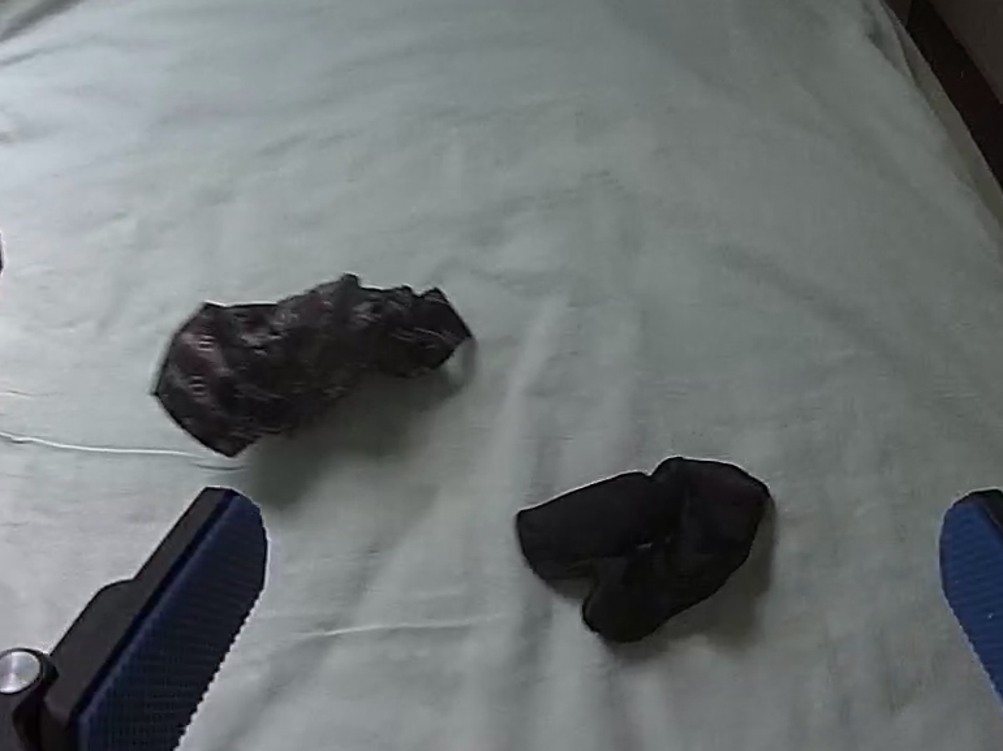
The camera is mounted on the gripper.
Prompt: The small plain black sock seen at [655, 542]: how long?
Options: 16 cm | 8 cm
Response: 8 cm

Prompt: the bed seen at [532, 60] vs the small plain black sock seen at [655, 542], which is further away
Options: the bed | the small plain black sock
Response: the bed

